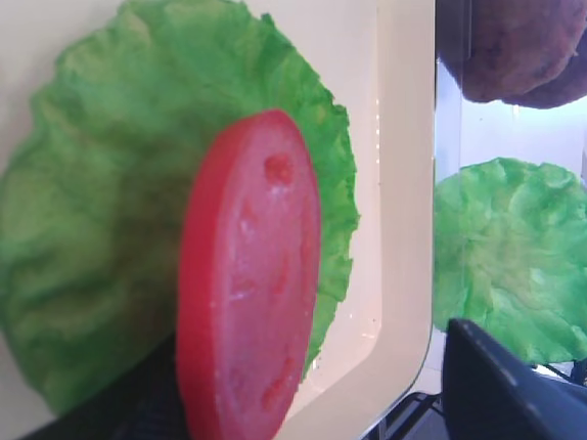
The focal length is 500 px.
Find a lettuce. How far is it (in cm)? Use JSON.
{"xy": [537, 263], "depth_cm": 27.0}
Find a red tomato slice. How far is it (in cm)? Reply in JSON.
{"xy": [251, 240], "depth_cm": 9.7}
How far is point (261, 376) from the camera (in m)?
0.106
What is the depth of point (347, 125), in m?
0.173
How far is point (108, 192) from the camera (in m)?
0.113
